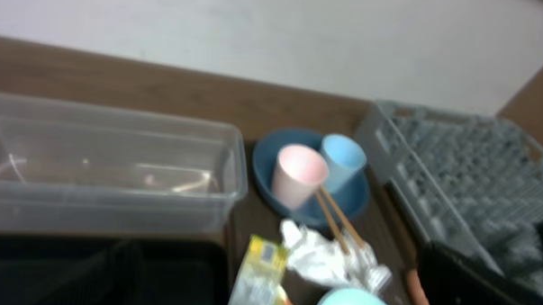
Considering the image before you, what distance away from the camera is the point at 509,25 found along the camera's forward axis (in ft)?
2.413

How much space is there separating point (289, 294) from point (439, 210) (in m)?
0.278

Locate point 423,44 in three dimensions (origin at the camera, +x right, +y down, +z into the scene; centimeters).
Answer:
(39.1, -27.7, 73.4)

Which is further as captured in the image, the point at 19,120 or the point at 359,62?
the point at 359,62

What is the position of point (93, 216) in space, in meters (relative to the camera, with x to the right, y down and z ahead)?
(-0.198, 0.071, 0.329)

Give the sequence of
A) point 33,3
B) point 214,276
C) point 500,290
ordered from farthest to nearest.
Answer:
point 33,3 > point 214,276 > point 500,290

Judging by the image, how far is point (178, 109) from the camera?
22.37 inches

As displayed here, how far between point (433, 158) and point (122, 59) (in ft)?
2.340

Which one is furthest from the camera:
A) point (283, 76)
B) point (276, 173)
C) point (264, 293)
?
point (283, 76)

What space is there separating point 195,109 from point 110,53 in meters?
0.230

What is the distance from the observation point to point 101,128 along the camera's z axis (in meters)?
0.387

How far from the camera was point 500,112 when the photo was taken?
946mm

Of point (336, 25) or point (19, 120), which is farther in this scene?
point (336, 25)

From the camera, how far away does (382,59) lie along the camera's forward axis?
74.7 centimetres

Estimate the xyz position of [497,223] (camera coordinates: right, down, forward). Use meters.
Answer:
(0.460, 0.145, 0.577)

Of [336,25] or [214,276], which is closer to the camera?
[214,276]

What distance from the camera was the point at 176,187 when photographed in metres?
0.438

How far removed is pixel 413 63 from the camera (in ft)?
2.529

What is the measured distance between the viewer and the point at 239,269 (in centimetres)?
37.6

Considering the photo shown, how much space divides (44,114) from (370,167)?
0.549 metres

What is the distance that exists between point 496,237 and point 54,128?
757mm

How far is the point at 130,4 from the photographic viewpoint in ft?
1.839

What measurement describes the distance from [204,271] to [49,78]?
17.57 inches
